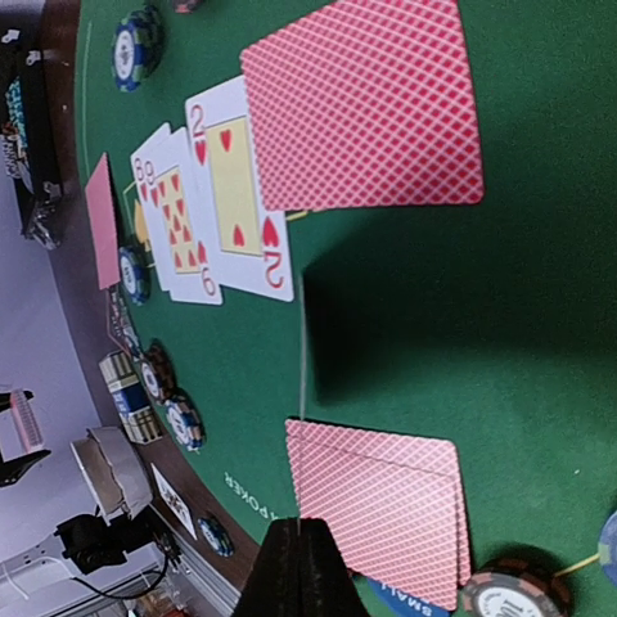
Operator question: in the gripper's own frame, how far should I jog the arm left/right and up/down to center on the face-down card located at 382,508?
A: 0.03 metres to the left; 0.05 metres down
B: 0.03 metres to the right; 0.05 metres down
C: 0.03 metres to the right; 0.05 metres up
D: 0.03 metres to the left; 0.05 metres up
B: 0.03 metres to the right; 0.05 metres down
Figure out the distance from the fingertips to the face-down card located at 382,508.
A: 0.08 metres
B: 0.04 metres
A: 0.08 metres
